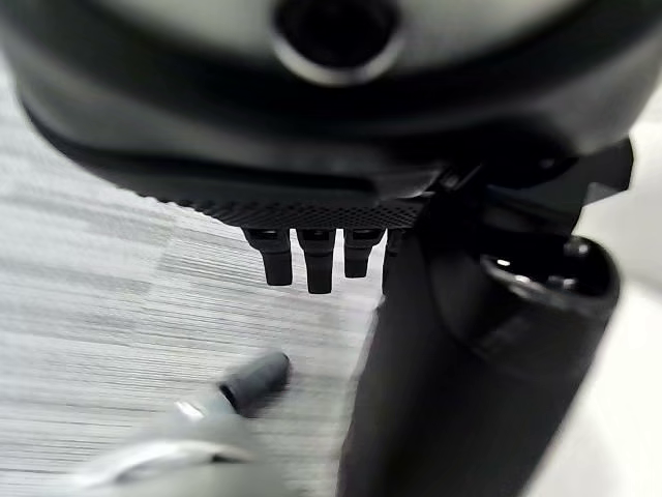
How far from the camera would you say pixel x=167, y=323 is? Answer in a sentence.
The camera is separated from pixel x=167, y=323 by 53.6 cm.
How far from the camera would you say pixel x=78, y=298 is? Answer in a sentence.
The camera is separated from pixel x=78, y=298 by 51.3 cm.
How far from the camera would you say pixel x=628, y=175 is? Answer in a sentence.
The camera is separated from pixel x=628, y=175 by 6.5 cm.
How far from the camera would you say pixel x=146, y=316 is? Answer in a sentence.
The camera is separated from pixel x=146, y=316 by 53.1 cm.
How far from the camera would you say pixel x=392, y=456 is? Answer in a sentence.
The camera is separated from pixel x=392, y=456 by 7.8 cm.
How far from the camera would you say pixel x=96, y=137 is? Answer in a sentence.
The camera is separated from pixel x=96, y=137 by 5.3 cm.
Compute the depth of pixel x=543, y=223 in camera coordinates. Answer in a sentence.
Pixel x=543, y=223 has a depth from the camera of 6.2 cm.
